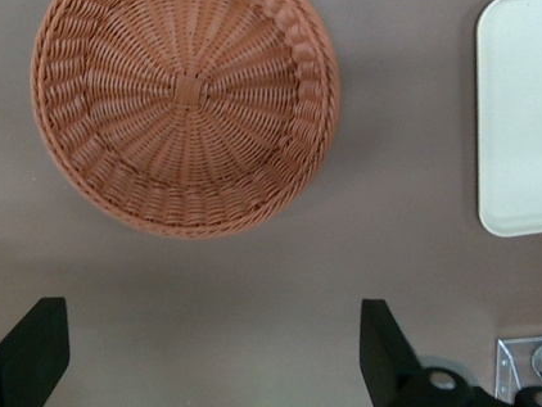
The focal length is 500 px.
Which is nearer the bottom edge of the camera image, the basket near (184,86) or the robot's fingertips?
The robot's fingertips are closer to the bottom edge than the basket near (184,86).

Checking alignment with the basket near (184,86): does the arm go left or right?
Relative to the end effector, the basket near (184,86) falls on the left.

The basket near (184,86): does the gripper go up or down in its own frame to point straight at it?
To aim directly at the basket near (184,86), the end effector must shift, in its own frame, up.

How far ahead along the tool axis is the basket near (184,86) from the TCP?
The forward distance from the fingertips along the gripper's axis to the basket near (184,86) is 36.1 cm.

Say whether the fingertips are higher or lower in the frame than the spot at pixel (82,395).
In the frame, the fingertips appear higher than the spot at pixel (82,395).

